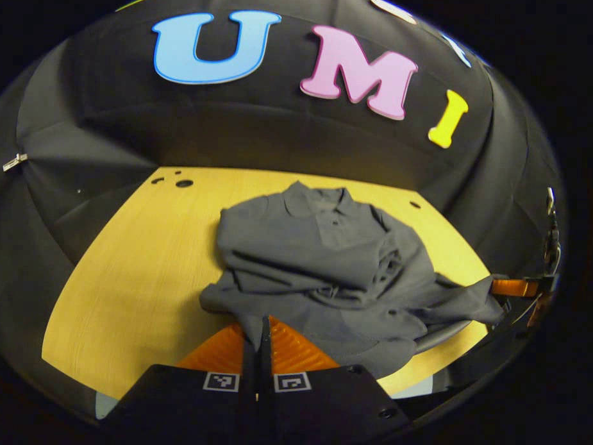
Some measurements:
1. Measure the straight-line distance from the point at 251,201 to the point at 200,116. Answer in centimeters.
32.3cm.
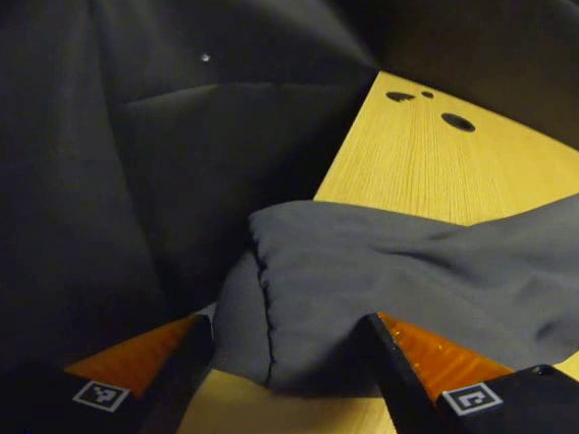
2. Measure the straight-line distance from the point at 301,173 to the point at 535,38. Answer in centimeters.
51.1cm.
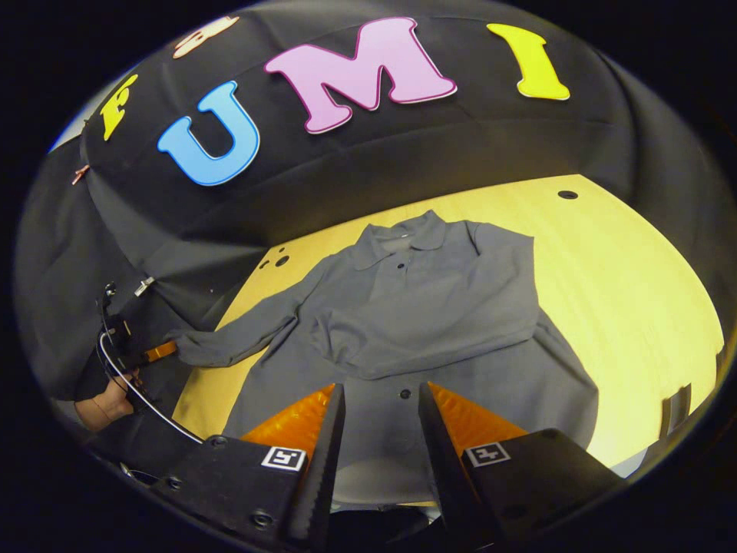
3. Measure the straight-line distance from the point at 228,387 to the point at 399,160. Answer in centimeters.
74.0cm.
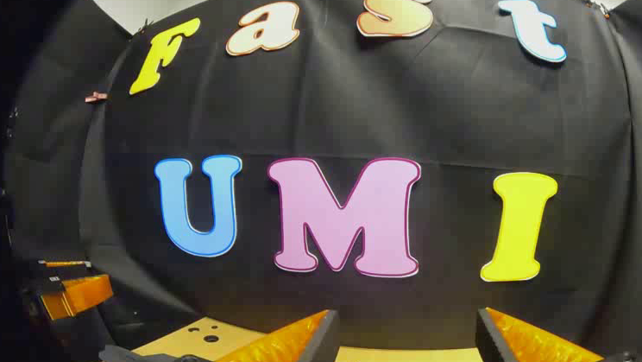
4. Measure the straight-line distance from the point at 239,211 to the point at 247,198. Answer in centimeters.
4.5cm.
